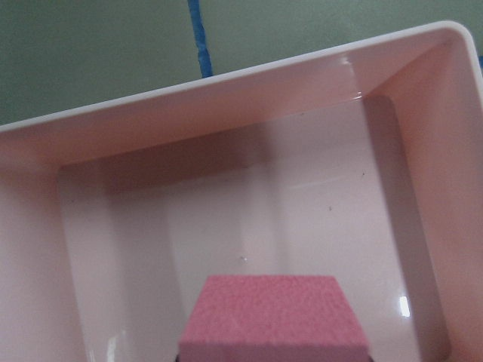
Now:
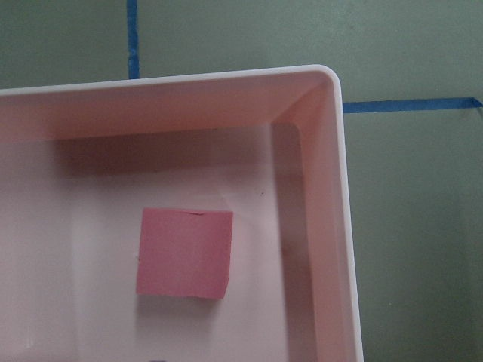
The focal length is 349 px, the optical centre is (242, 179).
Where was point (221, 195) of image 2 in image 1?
[319, 182]
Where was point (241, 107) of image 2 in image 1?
[340, 84]
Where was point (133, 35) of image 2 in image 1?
[199, 29]
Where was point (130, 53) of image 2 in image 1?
[199, 49]
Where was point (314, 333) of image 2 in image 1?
[441, 313]
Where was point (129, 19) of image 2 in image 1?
[192, 13]
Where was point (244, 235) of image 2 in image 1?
[351, 220]
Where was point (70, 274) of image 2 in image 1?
[177, 284]
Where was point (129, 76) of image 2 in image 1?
[202, 73]
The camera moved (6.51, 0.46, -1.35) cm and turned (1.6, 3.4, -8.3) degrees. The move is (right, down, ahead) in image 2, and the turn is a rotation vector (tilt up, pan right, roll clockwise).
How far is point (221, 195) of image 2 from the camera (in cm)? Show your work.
Same point in image 1: (319, 182)
Lens distortion: small
With the camera's turn undone = (319, 182) rotated by (-1.6, -3.4, 8.3) degrees = (296, 201)
Disparity in x = 296 - 221 = 75 px
Pixels from centre = 296 - 242 = 54 px
Depth = (focal length * move right - pixels from centre * move ahead) / disparity = (349 * 6.51 - 54 * (-1.35)) / 75 = (2271.99 - (-72.9)) / 75 = 2344.89 / 75 = 31.3 cm
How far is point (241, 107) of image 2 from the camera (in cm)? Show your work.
Same point in image 1: (340, 84)
Lens distortion: small
With the camera's turn undone = (340, 84) rotated by (-1.6, -3.4, 8.3) degrees = (329, 109)
Disparity in x = 329 - 241 = 88 px
Pixels from centre = 329 - 242 = 87 px
Depth = (focal length * move right - pixels from centre * move ahead) / disparity = (349 * 6.51 - 87 * (-1.35)) / 88 = (2271.99 - (-117.45)) / 88 = 2389.44 / 88 = 27.2 cm
